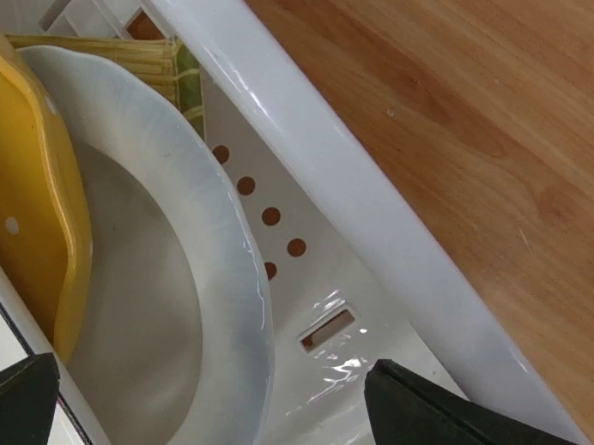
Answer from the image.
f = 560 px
- How far must the jaws travel forward to reach the level of the woven plate at (x=171, y=72)? No need to be exact. Reply in plain English.
- The woven plate at (x=171, y=72) lies ahead of the gripper tips, along the gripper axis, by 0.13 meters.
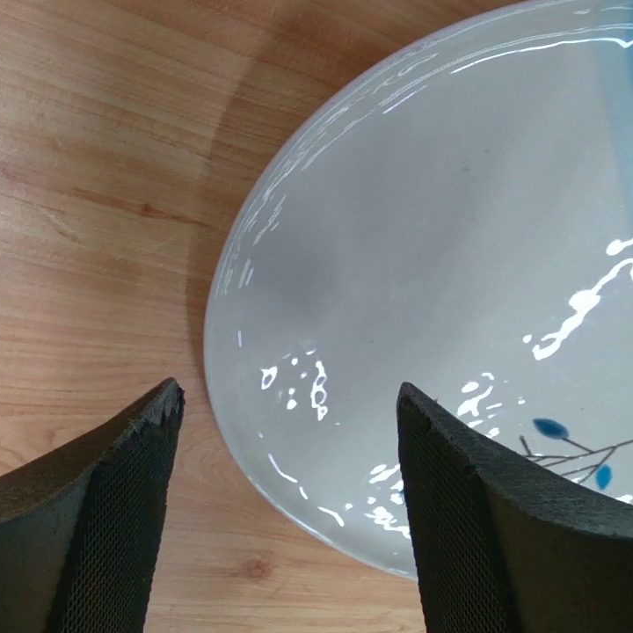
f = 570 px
- How far must the jaws travel forward to reach the level of the plate at (x=512, y=265)? No need to be exact. Reply in plain English.
- The plate at (x=512, y=265) lies ahead of the gripper tips, along the gripper axis, by 0.06 meters.
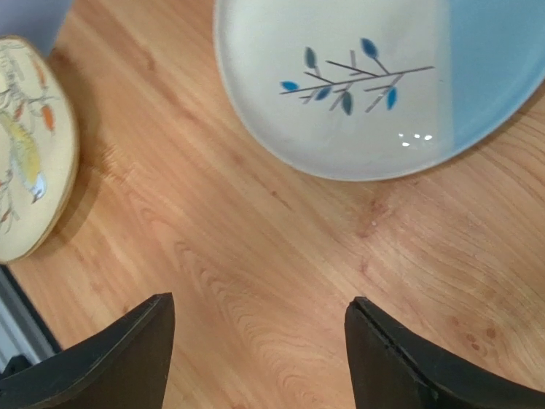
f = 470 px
- How far must the jaws travel forward to reach the level of the plate at (x=390, y=66)? No need to be exact. Reply in plain English.
- The plate at (x=390, y=66) lies ahead of the gripper tips, along the gripper axis, by 0.17 meters.
